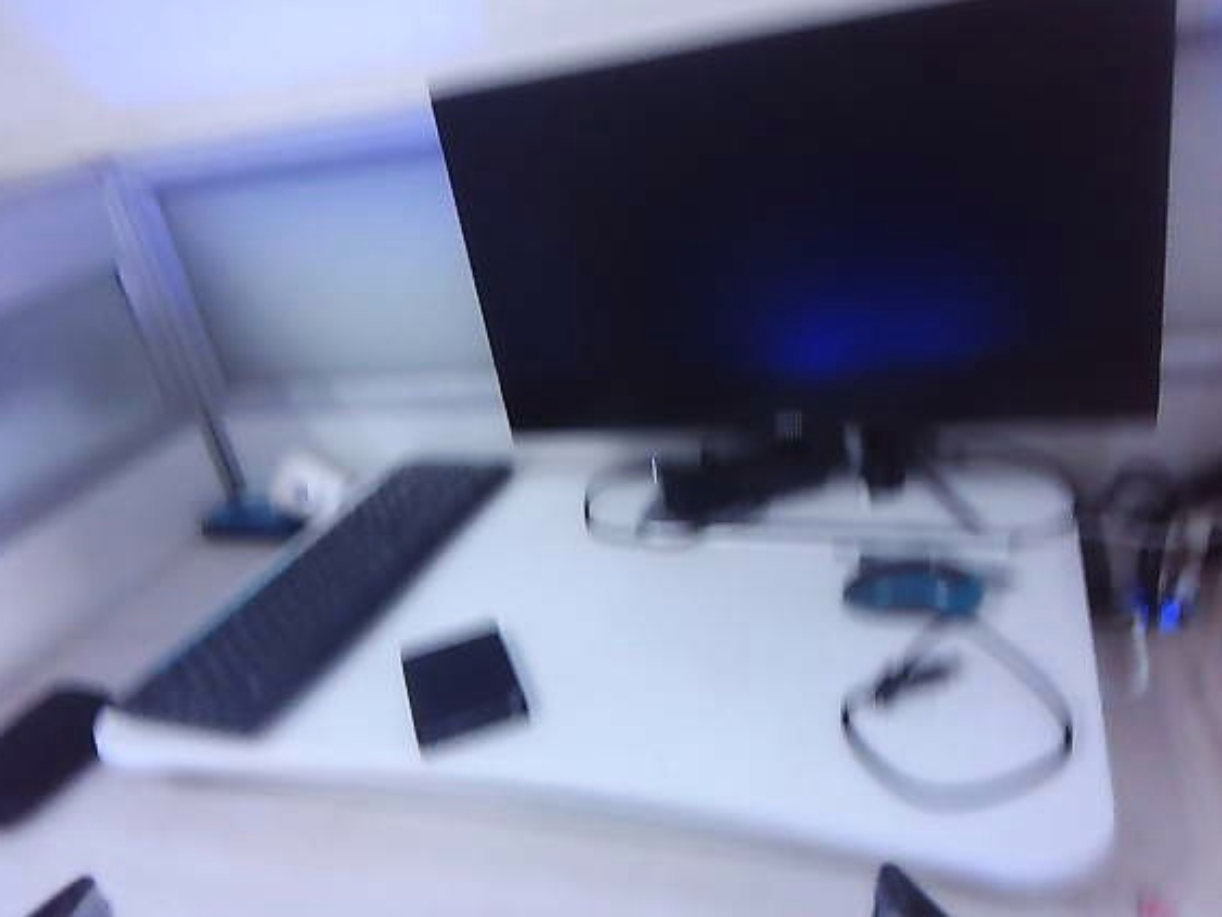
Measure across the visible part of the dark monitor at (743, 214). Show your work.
Real size ≈ 53.3 cm
Edges: (463, 228), (1167, 195)
Apparent size = √((1167 − 463)² + (228 − 195)²) = 705 px
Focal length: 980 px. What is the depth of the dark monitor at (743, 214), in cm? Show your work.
Distance = focal length × real size / apparent size = 980 × 53.3 / 705 = 74.1 cm
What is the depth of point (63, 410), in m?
1.037
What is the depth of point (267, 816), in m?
0.741
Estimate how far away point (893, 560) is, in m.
0.747
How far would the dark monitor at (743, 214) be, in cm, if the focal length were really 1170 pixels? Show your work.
Distance = focal length × real size / apparent size = 1170 × 53.3 / 705 = 88.5 cm
